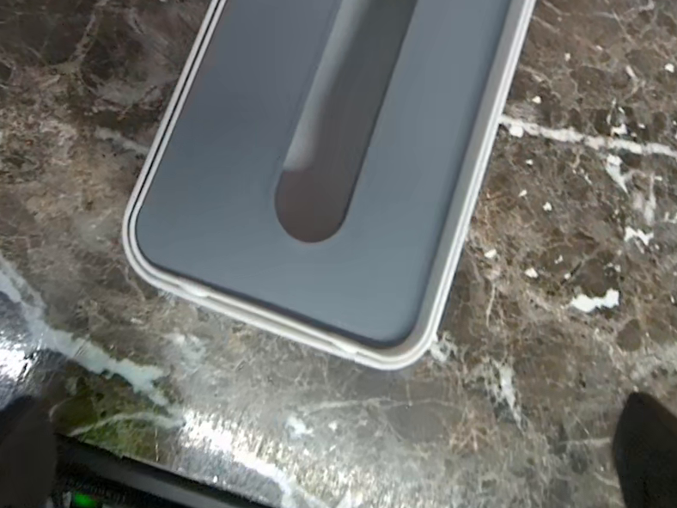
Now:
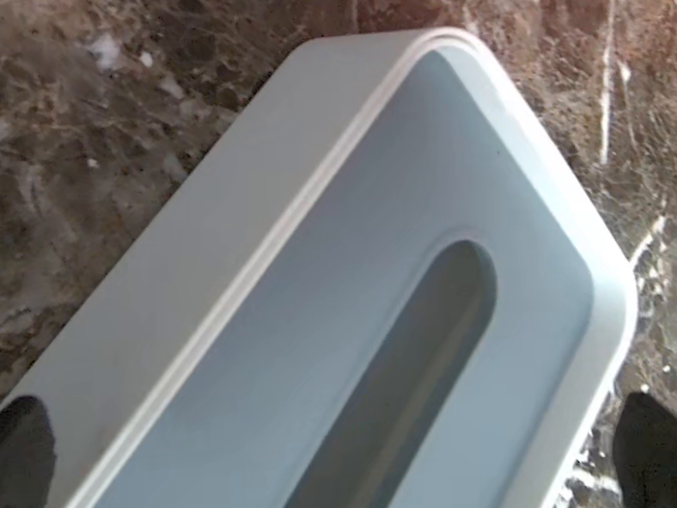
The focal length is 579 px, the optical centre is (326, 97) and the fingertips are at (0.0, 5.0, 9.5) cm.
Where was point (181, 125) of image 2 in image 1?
out of view
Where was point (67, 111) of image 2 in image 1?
out of view
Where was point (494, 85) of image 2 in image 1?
out of view
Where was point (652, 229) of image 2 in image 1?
out of view
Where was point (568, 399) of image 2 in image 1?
[504, 26]
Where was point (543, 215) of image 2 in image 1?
out of view
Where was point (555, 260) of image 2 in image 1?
out of view
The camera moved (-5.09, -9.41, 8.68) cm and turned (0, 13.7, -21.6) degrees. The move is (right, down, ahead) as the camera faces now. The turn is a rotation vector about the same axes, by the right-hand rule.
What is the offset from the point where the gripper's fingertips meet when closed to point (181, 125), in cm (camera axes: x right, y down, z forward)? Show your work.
Same point in image 1: out of view, so can't triangulate
Estimated depth ≈ 16.6 cm
Right of the camera = (x − centre x) × depth ÷ focal length = (181 − 326) × 16.6 ÷ 579 = -4.2 cm
Down from the camera = (y − centre y) × depth ÷ focal length = (125 − 97) × 16.6 ÷ 579 = 0.8 cm
From the fingertips = (right, down, depth) − fingertips = (-4.2, 0.8, 16.6) − (0.0, 5.0, 9.5) = (-4.2, -4.2, 7.1) cm
Is that point where the fingertips would close? no
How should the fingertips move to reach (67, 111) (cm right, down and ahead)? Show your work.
Same point in image 1: out of view, so can't triangulate
Estimated depth ≈ 15.0 cm
Right of the camera = (x − centre x) × depth ÷ focal length = (67 − 326) × 15.0 ÷ 579 = -6.7 cm
Down from the camera = (y − centre y) × depth ÷ focal length = (111 − 97) × 15.0 ÷ 579 = 0.4 cm
From the fingertips = (right, down, depth) − fingertips = (-6.7, 0.4, 15.0) − (0.0, 5.0, 9.5) = (-6.7, -4.6, 5.5) cm
Is that point where the fingertips would close? no
